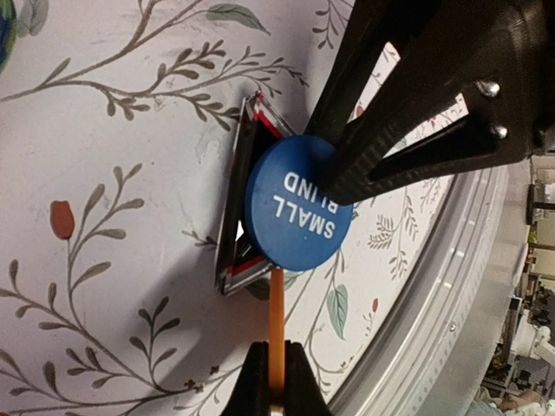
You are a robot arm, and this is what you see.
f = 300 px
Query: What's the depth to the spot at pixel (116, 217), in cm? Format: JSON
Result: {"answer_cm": 7.8}
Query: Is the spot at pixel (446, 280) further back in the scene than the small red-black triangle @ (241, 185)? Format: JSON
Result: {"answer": true}
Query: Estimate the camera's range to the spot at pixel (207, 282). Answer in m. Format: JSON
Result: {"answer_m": 0.097}
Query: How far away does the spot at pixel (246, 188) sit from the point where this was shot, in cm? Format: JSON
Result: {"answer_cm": 9.2}
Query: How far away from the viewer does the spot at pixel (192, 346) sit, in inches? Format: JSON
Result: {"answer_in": 3.7}
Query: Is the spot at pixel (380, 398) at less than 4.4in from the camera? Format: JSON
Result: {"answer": false}
